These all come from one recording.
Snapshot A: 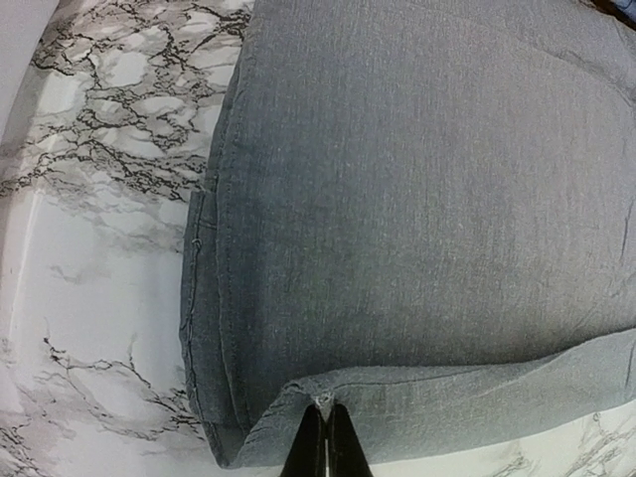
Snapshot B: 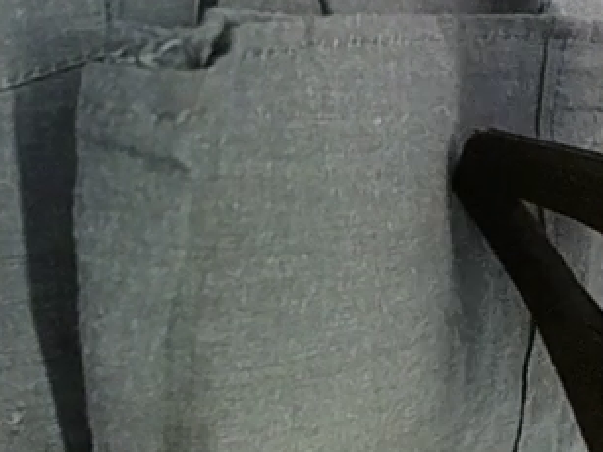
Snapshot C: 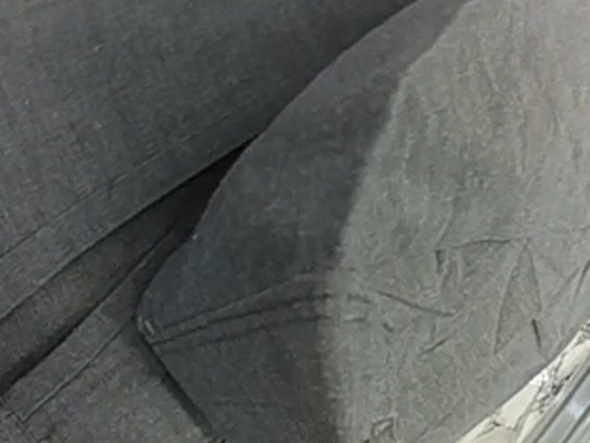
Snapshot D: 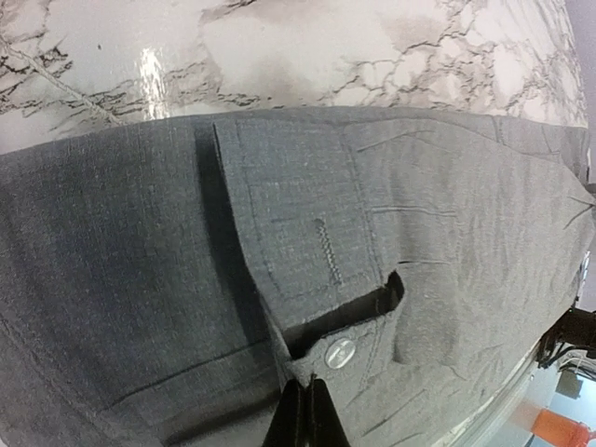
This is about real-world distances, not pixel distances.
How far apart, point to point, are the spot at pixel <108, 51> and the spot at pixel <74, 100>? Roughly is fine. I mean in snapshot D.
19 millimeters
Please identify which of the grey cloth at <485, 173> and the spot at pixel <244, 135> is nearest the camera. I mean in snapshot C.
the spot at pixel <244, 135>
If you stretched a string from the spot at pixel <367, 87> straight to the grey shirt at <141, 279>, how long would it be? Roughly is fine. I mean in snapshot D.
121 millimeters
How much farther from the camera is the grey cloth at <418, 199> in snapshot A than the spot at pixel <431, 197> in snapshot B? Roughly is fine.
22 millimeters
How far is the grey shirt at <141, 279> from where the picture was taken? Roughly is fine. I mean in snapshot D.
92 millimeters
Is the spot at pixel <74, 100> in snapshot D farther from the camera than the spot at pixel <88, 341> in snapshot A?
no
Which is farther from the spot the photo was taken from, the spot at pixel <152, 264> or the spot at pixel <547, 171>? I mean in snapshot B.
the spot at pixel <547, 171>
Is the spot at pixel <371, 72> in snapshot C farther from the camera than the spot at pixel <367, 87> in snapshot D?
yes
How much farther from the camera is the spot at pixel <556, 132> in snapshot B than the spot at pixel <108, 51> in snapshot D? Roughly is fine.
85 millimeters
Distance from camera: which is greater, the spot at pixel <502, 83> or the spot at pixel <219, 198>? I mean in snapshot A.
the spot at pixel <502, 83>
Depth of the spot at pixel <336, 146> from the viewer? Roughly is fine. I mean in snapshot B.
116 millimeters
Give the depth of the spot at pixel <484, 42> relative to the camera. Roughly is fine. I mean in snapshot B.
142 millimeters
